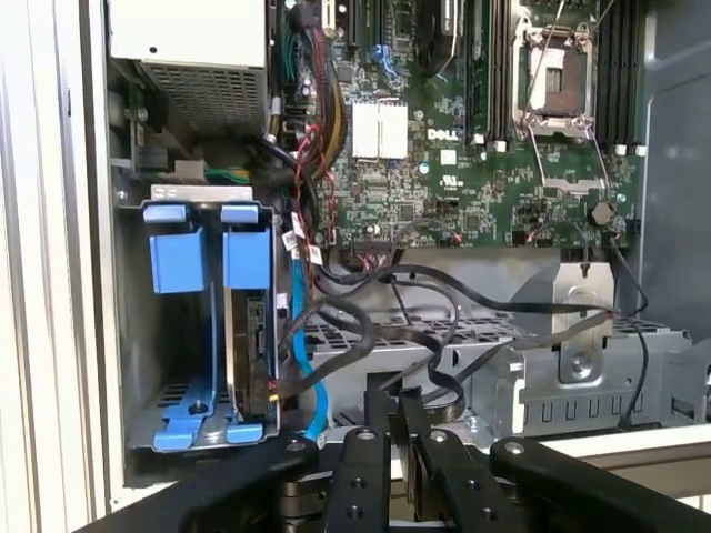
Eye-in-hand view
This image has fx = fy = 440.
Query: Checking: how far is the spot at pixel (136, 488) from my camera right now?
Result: About 188 mm.
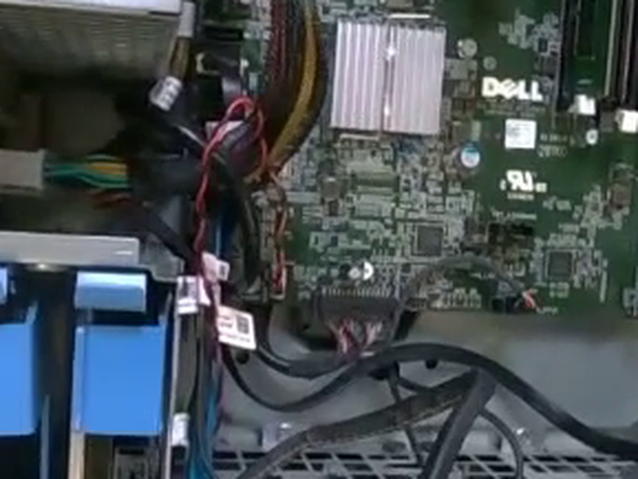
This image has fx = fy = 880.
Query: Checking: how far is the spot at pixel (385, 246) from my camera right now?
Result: About 357 mm.
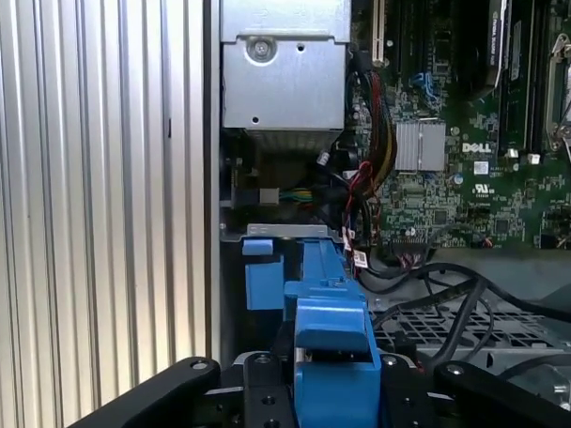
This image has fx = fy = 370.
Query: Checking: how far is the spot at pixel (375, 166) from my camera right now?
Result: About 278 mm.
